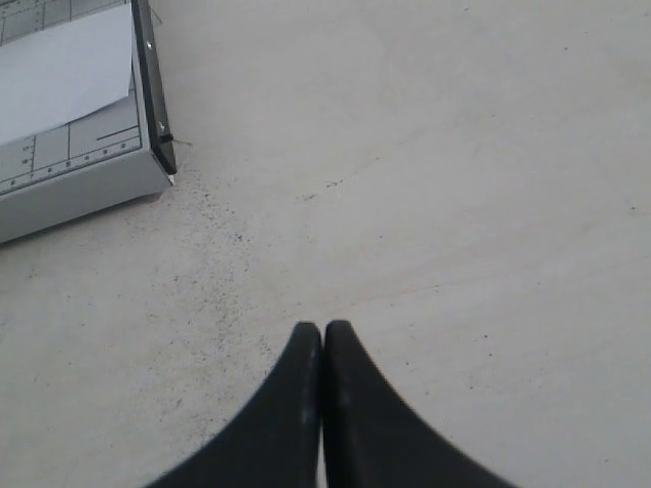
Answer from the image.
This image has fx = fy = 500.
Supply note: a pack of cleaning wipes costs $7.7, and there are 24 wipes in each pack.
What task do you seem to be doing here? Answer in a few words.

Unclear from this view

Report the depth value at the white paper at column 60, row 65.

~315 millimeters.

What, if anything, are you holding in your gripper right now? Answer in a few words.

Nothing

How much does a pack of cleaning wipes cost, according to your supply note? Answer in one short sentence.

A pack of cleaning wipes costs $7.7.

In this picture, how far from the camera is pixel column 120, row 438?

~223 millimeters.

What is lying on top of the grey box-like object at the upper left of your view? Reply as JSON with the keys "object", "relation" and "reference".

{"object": "white sheet", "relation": "on", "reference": "grey box-like object"}

